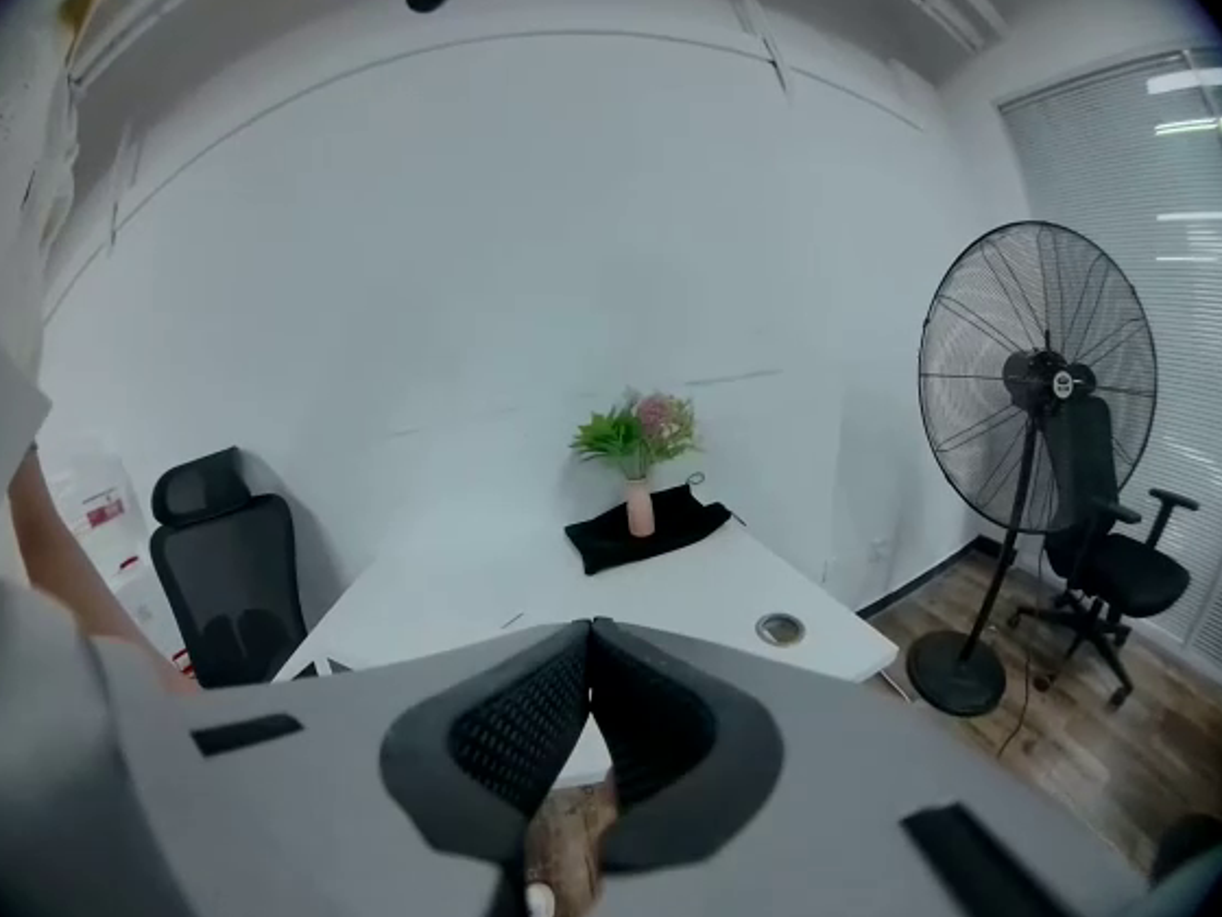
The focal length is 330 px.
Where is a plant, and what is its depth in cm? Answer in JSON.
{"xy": [649, 431], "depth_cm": 63.9}
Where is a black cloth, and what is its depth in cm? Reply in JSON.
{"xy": [601, 540], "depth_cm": 68.1}
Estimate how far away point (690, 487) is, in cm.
82.4
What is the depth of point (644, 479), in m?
0.695
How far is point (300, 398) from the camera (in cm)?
64.3
